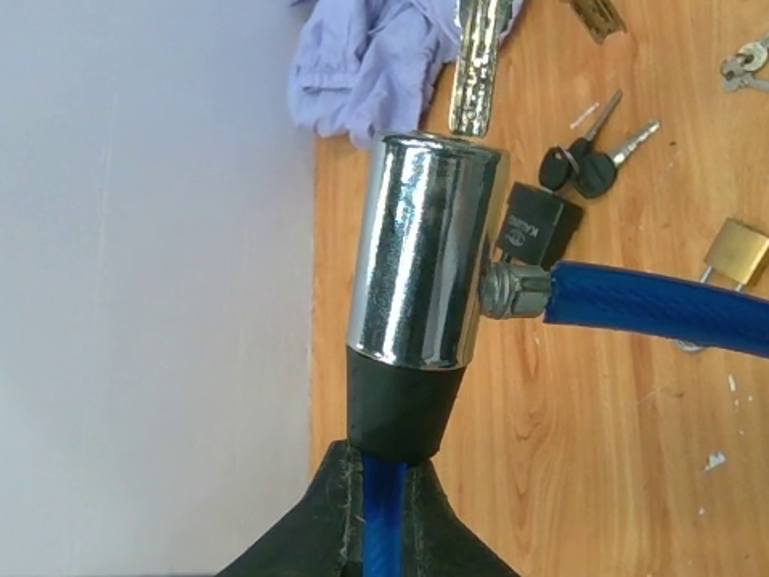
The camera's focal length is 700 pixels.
To place the chrome cylinder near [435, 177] at the key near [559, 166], the robot would have to move it horizontally to the right in the image.
the chrome cylinder is the destination; in depth from the camera, the key goes closer
